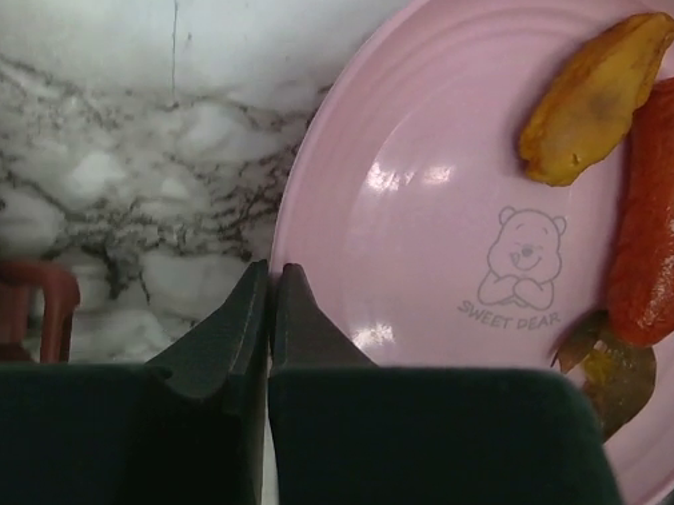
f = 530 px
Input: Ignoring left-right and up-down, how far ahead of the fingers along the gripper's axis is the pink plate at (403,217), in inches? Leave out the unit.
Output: 1.1
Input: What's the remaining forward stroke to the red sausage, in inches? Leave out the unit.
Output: 1.3
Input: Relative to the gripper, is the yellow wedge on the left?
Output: No.
